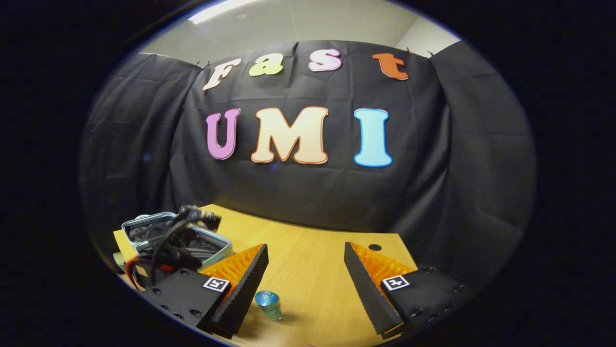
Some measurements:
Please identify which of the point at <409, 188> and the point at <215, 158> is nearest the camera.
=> The point at <409, 188>
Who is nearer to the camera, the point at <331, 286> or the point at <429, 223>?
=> The point at <331, 286>
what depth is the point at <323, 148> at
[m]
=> About 0.722 m
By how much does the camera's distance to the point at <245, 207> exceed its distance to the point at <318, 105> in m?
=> About 0.114 m
